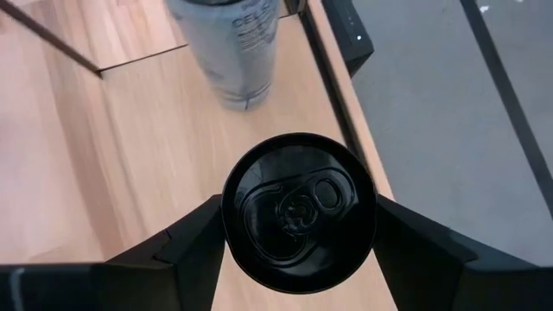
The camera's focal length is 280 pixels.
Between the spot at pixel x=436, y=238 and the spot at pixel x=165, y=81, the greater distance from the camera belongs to the spot at pixel x=165, y=81.
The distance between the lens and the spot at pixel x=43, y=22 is 32 centimetres.
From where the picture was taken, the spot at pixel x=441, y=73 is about 118 centimetres away.
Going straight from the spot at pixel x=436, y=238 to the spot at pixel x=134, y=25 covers 37 centimetres.
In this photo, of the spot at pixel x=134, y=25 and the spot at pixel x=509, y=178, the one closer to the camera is the spot at pixel x=134, y=25.
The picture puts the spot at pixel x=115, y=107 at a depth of 27 centimetres.
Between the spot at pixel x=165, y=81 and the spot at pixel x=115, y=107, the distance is 5 centimetres.
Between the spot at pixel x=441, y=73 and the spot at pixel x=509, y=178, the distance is 51 centimetres.
